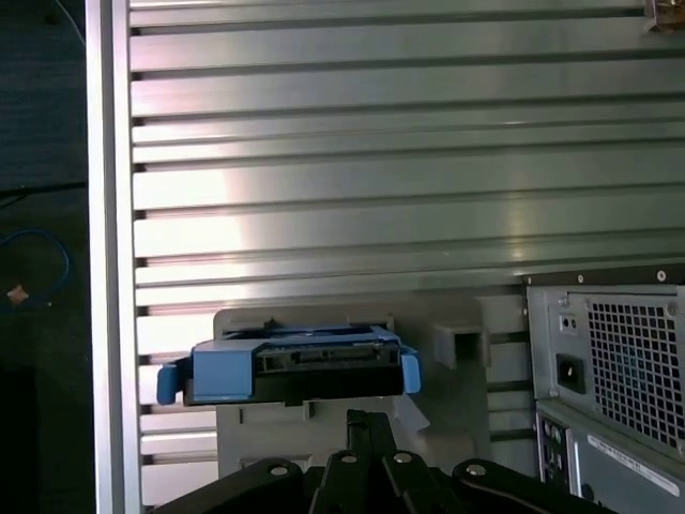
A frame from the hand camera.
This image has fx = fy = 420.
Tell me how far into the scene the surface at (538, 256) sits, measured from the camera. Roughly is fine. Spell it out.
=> thirty-six centimetres
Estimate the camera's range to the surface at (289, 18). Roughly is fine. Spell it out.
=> thirty-six centimetres
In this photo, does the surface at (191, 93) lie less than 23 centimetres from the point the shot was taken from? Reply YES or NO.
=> NO
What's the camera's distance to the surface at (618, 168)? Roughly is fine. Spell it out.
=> thirty-six centimetres
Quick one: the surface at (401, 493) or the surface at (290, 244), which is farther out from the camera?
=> the surface at (290, 244)
